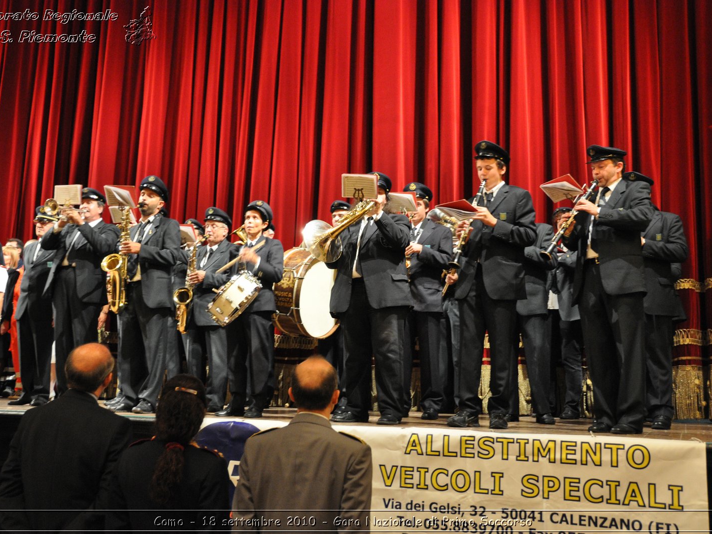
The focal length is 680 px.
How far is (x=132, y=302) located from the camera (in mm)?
5992

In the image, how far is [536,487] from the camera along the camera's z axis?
386 cm

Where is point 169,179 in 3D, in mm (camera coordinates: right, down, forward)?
(-2634, -1232, 9547)

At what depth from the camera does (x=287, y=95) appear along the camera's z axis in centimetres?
905

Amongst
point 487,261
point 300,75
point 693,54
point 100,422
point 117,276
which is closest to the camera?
point 100,422

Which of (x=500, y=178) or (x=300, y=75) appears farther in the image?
(x=300, y=75)

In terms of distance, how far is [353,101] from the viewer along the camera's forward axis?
29.0 ft

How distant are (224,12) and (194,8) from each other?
1.56 feet

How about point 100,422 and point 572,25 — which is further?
point 572,25

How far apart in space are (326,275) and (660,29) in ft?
15.4

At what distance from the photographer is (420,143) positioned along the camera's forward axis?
334 inches

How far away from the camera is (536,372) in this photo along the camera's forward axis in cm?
594

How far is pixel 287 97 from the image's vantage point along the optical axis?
29.7 feet

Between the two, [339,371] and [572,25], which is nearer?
[339,371]

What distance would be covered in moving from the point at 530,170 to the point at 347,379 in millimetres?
3828

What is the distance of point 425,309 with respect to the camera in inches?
243

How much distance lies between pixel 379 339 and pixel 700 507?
230 cm

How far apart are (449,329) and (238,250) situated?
86.8 inches

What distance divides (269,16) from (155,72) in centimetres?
185

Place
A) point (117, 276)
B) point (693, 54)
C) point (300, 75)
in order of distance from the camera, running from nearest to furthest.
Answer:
point (117, 276), point (693, 54), point (300, 75)

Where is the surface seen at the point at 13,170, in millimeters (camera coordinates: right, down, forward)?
(-5181, -1466, 10204)

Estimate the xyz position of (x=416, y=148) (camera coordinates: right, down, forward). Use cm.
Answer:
(74, -146, 838)

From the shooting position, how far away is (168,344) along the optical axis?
6037 millimetres
